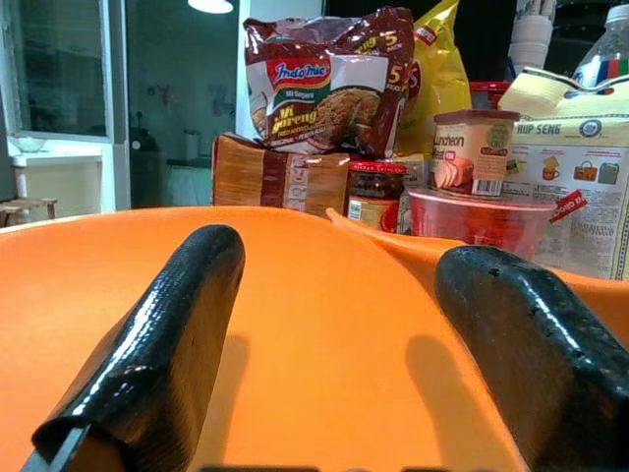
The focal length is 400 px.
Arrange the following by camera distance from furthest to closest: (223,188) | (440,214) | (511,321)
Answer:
(223,188), (440,214), (511,321)

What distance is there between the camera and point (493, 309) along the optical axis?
79mm

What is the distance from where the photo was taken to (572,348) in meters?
0.059

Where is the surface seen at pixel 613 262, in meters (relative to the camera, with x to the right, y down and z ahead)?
(0.297, 0.031, 0.391)

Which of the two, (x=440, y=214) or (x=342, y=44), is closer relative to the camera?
(x=440, y=214)

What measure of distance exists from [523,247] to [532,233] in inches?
0.54

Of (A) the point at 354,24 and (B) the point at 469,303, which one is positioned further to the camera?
(A) the point at 354,24

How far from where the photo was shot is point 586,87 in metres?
0.444

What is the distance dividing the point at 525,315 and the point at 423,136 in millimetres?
454

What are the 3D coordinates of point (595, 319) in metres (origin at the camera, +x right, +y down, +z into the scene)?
(0.045, 0.014, 0.064)

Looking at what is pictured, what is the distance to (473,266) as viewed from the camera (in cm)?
8.6

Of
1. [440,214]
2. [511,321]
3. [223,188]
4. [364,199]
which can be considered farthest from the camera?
[223,188]

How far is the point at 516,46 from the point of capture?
0.600m

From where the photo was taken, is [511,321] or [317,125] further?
[317,125]

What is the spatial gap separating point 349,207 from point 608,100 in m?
0.281

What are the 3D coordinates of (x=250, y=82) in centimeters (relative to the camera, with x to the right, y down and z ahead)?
(-7.6, -17.8, 47.4)

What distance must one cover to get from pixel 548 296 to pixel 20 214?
1.695m

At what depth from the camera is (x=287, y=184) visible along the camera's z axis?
0.471 metres

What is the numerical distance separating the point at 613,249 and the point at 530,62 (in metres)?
0.355

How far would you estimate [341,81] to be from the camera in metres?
0.440

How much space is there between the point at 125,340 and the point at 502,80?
0.663 m

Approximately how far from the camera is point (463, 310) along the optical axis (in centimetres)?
9.3

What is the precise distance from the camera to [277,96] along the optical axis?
463 millimetres
